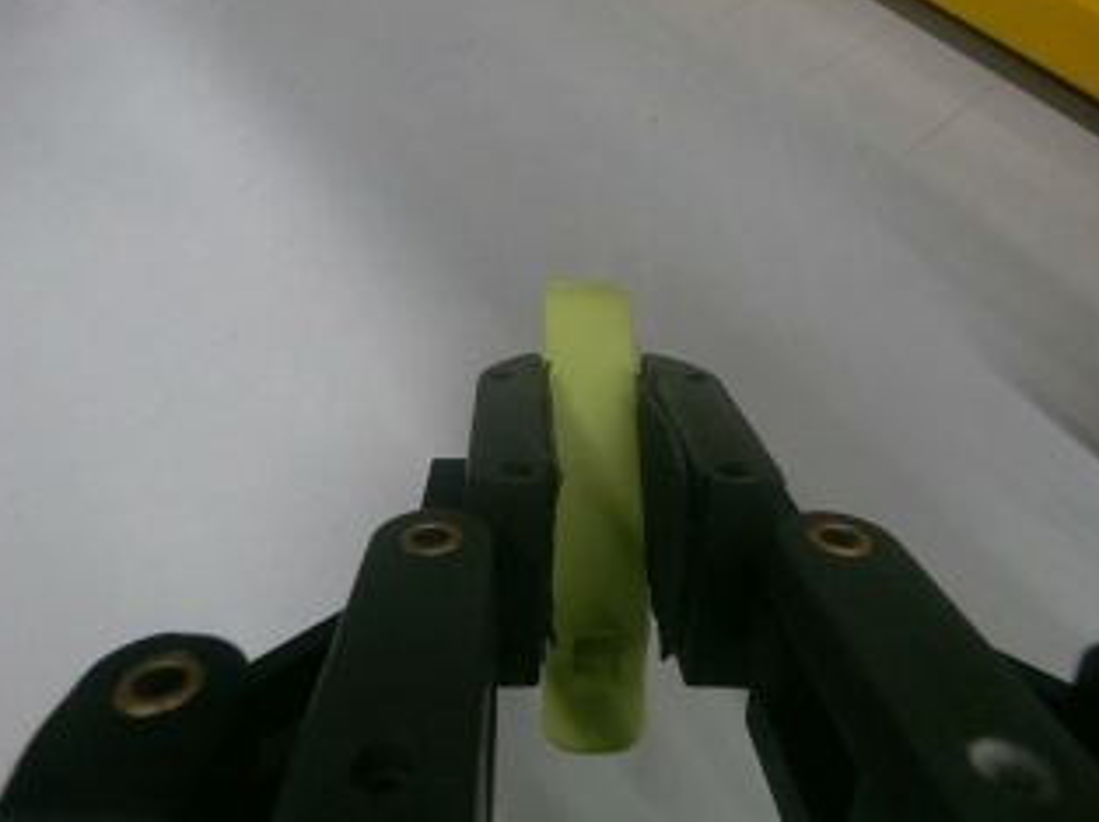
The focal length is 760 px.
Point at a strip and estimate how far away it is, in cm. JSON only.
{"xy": [589, 334], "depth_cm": 9.8}
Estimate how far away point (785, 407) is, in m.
0.14
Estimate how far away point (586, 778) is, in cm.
11.2
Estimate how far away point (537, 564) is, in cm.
7.7
